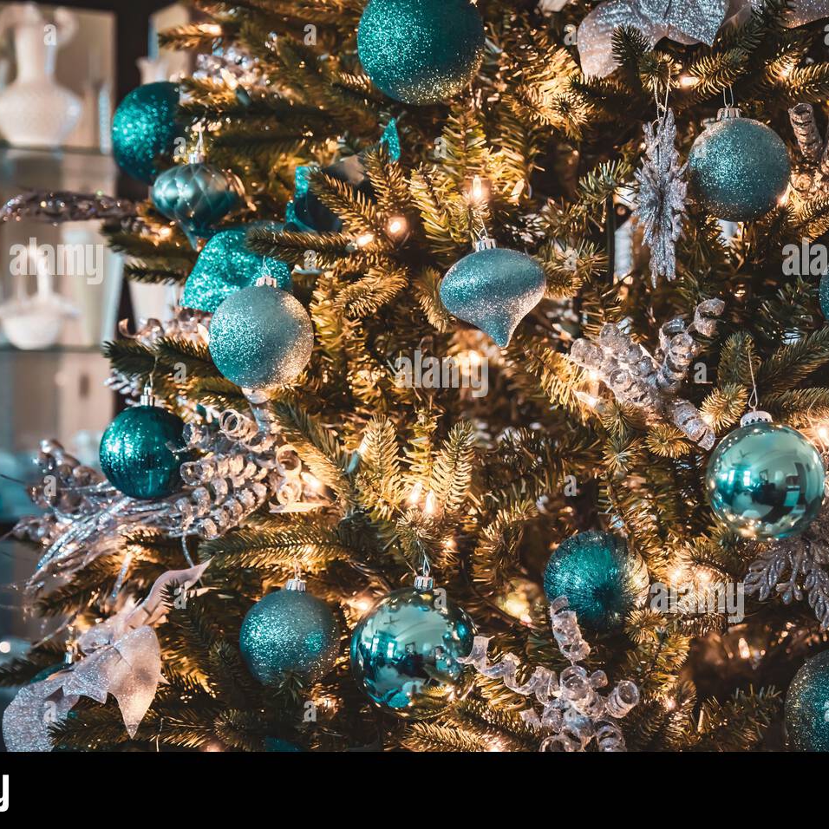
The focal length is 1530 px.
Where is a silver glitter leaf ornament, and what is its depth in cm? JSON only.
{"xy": [660, 198], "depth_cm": 108.6}
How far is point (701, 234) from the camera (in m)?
1.110
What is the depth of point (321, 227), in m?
1.168
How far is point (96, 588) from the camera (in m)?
1.285
